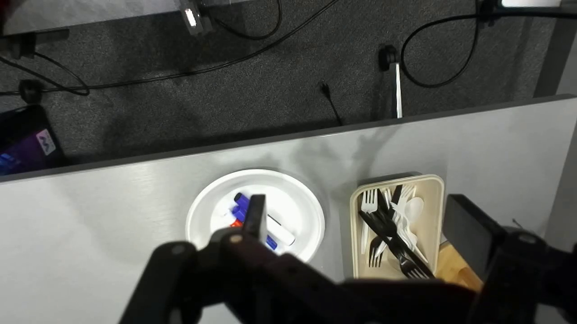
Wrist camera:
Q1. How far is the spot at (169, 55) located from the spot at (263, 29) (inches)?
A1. 12.9

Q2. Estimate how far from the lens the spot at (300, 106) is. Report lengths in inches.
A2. 48.8

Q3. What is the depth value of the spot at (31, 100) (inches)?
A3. 42.8

